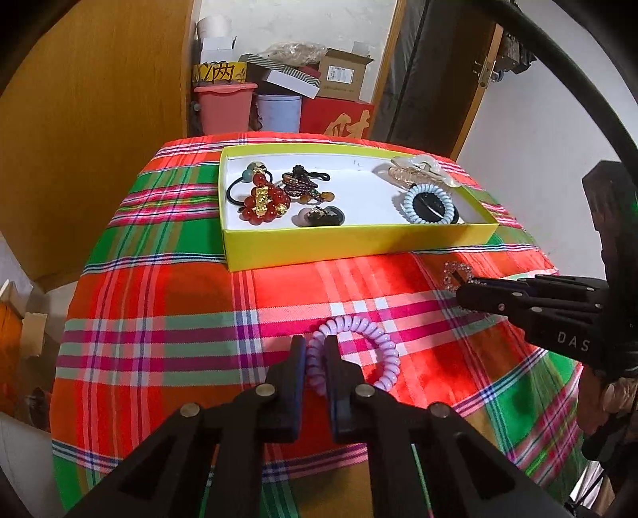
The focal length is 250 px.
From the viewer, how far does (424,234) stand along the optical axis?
0.605ft

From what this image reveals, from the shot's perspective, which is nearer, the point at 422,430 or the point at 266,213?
the point at 422,430

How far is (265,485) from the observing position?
8.0cm

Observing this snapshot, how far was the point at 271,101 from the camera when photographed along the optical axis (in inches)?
29.35

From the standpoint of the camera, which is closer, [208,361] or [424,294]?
[208,361]

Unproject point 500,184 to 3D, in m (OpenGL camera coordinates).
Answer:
(1.409, 0.719, -1.389)

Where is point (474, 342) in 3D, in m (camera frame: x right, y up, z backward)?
(0.116, -0.048, -0.149)

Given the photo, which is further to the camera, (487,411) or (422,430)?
(487,411)

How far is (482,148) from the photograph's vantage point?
1.419 meters

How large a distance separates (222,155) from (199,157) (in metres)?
0.094

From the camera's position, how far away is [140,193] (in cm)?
20.1

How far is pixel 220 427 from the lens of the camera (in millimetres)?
62

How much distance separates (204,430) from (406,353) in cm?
11.9

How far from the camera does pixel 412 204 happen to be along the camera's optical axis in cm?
23.4

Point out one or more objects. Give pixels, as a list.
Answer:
- purple hair tie (354,351)

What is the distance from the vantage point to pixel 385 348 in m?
0.134

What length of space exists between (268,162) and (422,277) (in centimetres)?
19.8

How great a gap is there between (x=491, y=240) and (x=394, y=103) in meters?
1.754
